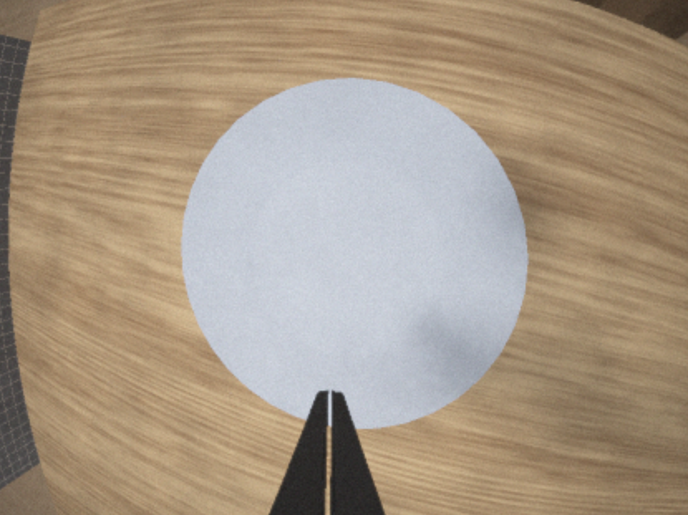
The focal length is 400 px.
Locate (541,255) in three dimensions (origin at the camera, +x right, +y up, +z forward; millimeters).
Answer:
(101, 2, 187)

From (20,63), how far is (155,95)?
1.250ft

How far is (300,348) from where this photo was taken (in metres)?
0.22

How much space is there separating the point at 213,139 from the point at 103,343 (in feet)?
0.61

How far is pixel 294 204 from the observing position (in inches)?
8.26

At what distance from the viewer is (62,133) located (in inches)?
9.90

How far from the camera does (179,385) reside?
25.5 centimetres

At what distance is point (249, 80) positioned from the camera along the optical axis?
0.686ft

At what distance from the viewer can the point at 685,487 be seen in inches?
6.91

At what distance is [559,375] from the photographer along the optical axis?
19.2 centimetres

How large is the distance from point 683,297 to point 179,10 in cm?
35.6

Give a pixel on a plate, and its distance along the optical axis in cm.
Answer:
(355, 250), 20.6 cm

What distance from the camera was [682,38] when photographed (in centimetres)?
59.2

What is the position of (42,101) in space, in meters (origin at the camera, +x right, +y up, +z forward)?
(-0.258, 0.138, 0.254)
